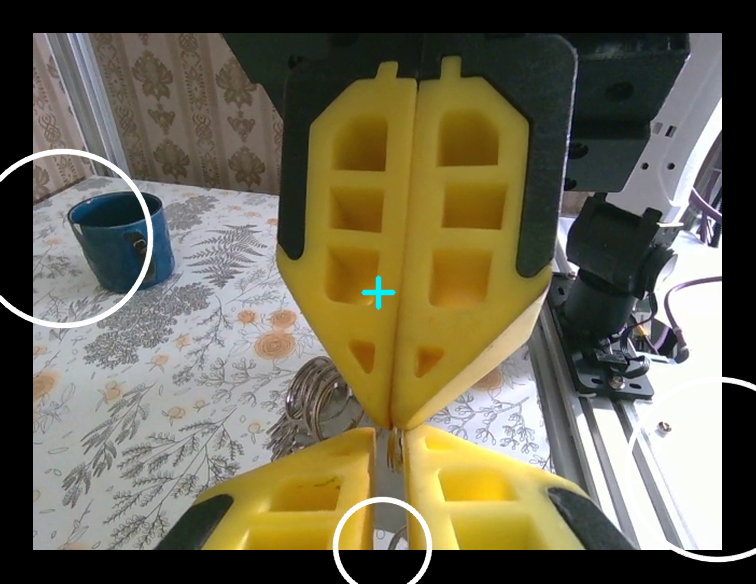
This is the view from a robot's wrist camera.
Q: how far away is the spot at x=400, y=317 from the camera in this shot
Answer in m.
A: 0.075
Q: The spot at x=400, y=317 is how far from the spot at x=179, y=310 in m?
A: 0.434
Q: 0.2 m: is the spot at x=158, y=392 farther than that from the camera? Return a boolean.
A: True
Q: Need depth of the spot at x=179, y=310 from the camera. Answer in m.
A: 0.449
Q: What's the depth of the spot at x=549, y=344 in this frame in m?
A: 0.440
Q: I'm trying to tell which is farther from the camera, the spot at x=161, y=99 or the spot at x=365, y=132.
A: spot at x=161, y=99
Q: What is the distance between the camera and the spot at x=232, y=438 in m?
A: 0.328
